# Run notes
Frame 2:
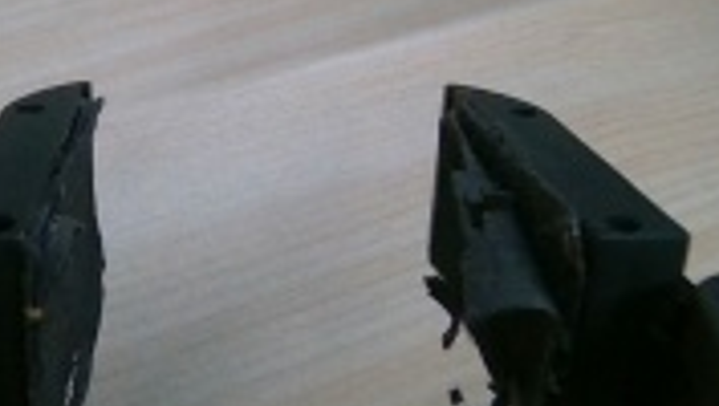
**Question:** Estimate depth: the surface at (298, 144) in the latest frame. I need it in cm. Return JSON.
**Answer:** {"answer_cm": 16.3}

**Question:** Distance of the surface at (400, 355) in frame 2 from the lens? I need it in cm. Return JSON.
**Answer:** {"answer_cm": 15.0}

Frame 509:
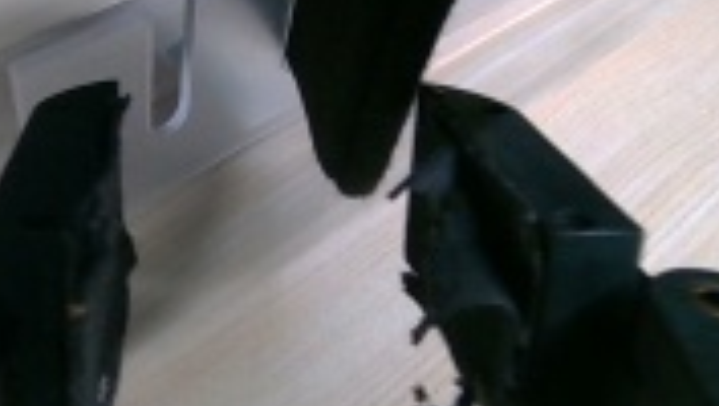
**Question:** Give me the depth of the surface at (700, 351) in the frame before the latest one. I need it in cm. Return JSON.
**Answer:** {"answer_cm": 7.5}

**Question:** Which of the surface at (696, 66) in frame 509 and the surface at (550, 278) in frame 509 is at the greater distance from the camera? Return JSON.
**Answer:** {"answer": "surface at (696, 66) in frame 509"}

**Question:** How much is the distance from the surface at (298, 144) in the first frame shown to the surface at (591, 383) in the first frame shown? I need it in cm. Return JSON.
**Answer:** {"answer_cm": 9.0}

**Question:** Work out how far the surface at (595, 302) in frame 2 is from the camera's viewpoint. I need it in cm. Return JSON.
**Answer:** {"answer_cm": 8.0}

